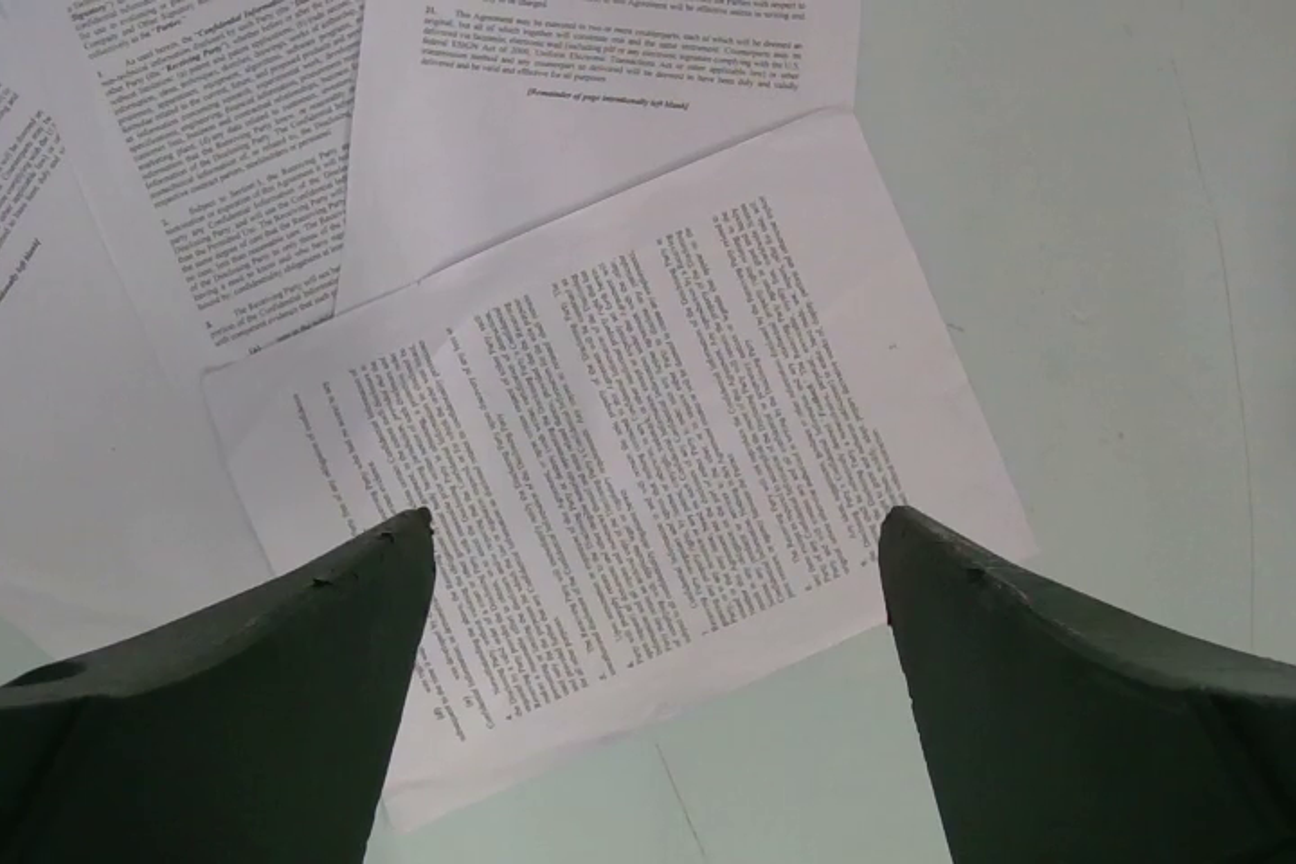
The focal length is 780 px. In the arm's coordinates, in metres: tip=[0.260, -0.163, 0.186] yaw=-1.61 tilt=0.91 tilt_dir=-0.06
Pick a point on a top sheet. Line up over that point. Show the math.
Top sheet: at (535, 99)
Spot straight below the gripper: (650, 495)
Offset right in the image ≈ -0.048 m
Offset up in the image ≈ 0.168 m
Image right, in the arm's axes = (cos(yaw), sin(yaw)) = (cos(-1.61), sin(-1.61)) = (-0.039, -0.999)
Image up, in the arm's axes = (-sin(yaw), cos(yaw)) = (0.999, -0.039)
Move = offset right × image right + offset up × image up = -0.048 × (-0.039, -0.999) + 0.168 × (0.999, -0.039) = (0.170, 0.041) m
New position = tip + move = (0.260, -0.163) + (0.170, 0.041) = (0.430, -0.122) m
Length of the move = √(0.170² + 0.041²) = 0.175 m
Lined up before the move (within 0.02 m)? 0.175 ≥ 0.02, so no
